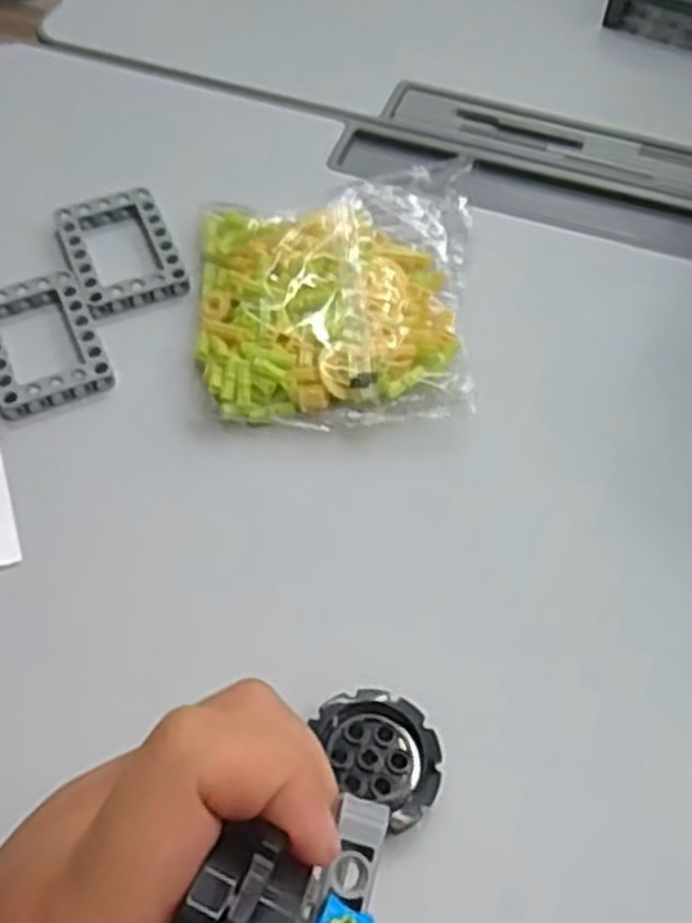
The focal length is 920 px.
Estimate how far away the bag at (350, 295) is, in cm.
42.1
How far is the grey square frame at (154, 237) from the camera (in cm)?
44.8
